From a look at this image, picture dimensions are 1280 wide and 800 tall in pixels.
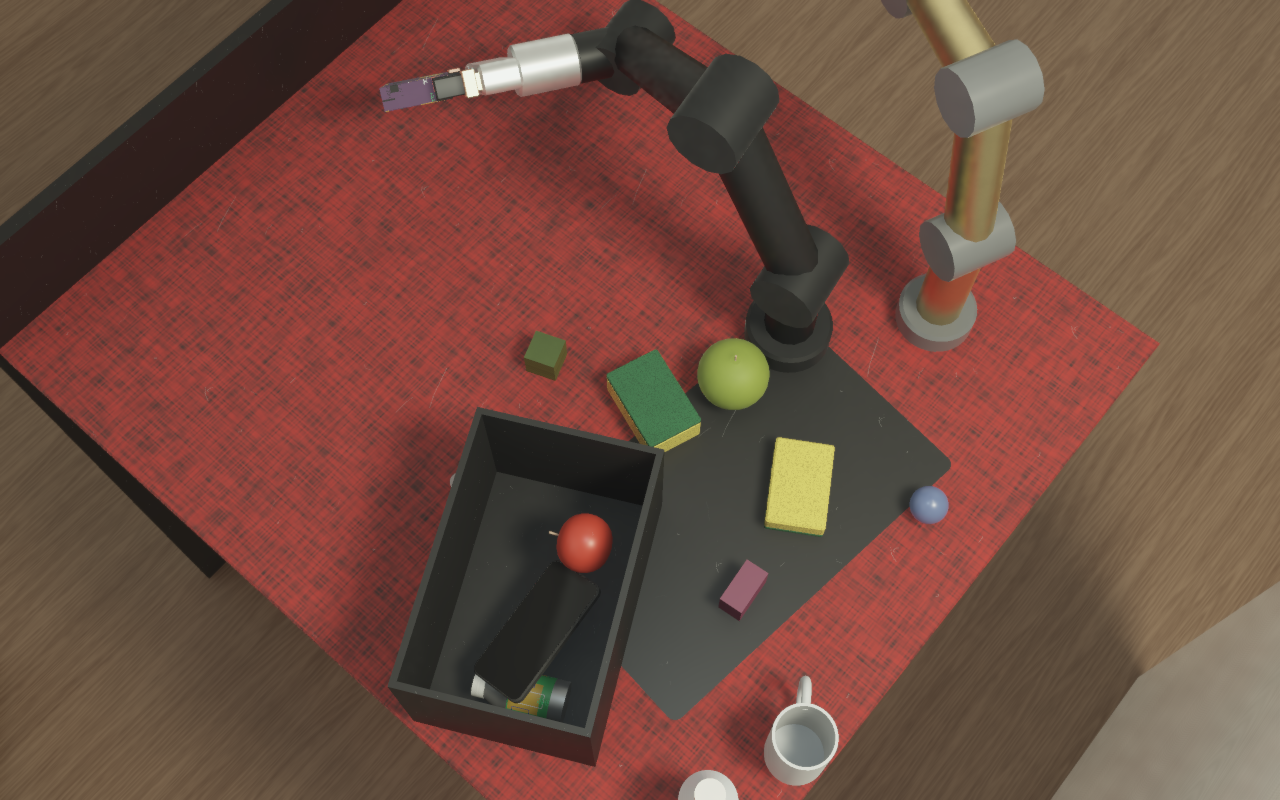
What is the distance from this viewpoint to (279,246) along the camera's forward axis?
1.723 metres

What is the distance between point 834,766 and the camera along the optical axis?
7.780 ft

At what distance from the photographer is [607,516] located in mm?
1578

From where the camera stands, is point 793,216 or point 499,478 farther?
point 499,478

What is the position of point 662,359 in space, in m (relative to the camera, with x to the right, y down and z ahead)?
(0.026, -0.047, 1.615)

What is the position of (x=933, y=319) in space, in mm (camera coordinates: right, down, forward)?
(342, -94, 1630)

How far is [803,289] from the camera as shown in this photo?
4.901 ft

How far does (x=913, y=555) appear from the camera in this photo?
156.2cm

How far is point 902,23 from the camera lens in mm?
3003

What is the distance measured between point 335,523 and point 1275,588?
4.081ft

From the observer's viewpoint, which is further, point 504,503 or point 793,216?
point 504,503

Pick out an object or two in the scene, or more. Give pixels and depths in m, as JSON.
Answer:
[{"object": "box", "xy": [409, 92], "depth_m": 1.613}, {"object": "block", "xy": [743, 590], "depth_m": 1.510}]

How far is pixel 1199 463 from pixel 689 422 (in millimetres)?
1412

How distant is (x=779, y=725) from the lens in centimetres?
145.8

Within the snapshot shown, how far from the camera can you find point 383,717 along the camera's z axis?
7.890 ft

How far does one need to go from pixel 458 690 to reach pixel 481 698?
26mm

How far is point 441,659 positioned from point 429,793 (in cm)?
93.5

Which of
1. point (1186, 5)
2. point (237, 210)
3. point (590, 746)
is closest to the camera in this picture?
point (590, 746)
